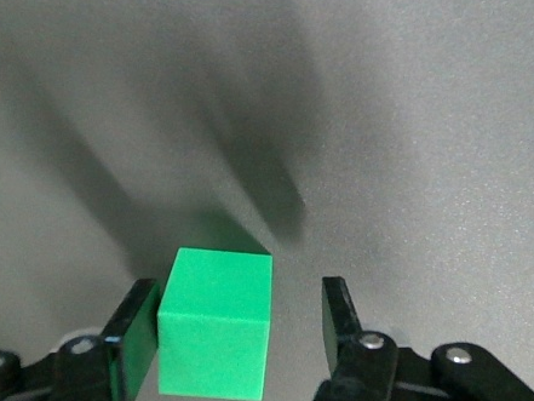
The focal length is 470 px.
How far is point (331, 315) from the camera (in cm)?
13.5
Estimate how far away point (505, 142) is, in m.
0.152
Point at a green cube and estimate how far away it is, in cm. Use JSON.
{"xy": [216, 324], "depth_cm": 14.4}
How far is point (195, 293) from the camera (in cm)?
15.1
